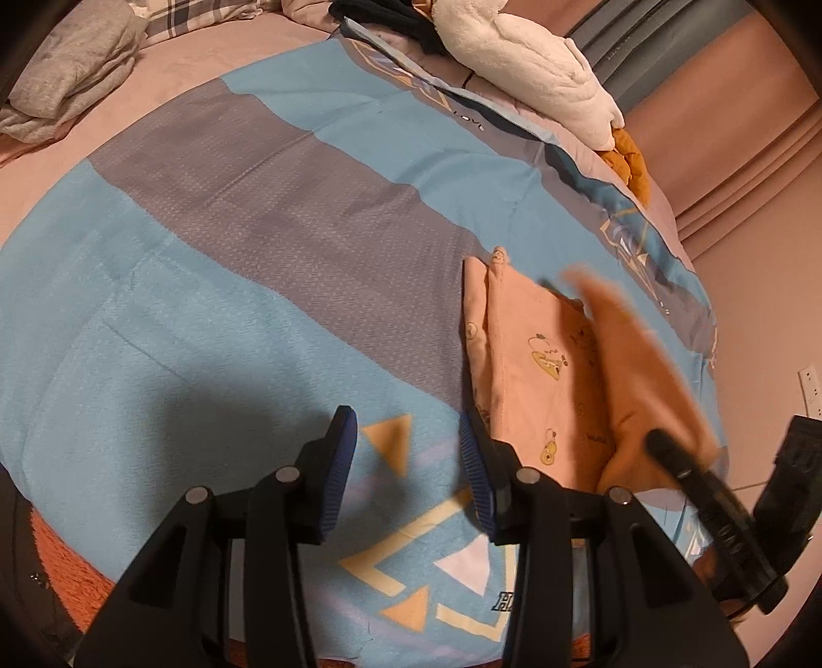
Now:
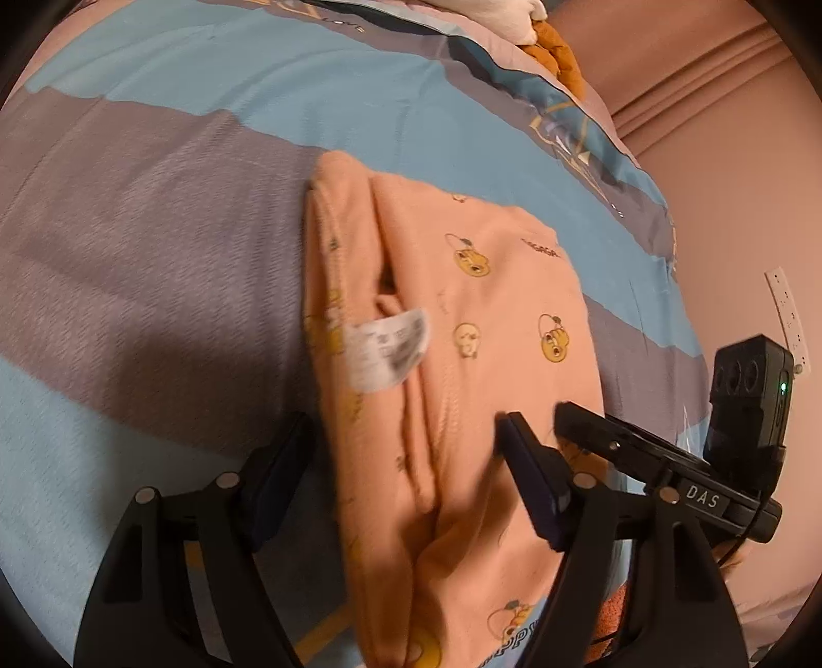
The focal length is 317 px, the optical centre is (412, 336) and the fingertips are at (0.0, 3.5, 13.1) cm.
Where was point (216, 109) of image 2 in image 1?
[405, 182]
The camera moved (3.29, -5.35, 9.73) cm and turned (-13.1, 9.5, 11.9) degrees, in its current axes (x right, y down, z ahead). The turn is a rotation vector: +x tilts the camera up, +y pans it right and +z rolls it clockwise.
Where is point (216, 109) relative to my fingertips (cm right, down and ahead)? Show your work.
Match in image 1: (405, 182)
Lens distortion: too large to triangulate
Depth: about 12.4 cm
Right of the camera: about -11.8 cm
Down from the camera: about -13.7 cm
From the fingertips = (right, down, depth) - fingertips = (-11.8, -13.7, 12.4) - (0.0, 3.5, 13.1) = (-11.8, -17.2, -0.7) cm
If I closed now, would that point be between the fingertips? no
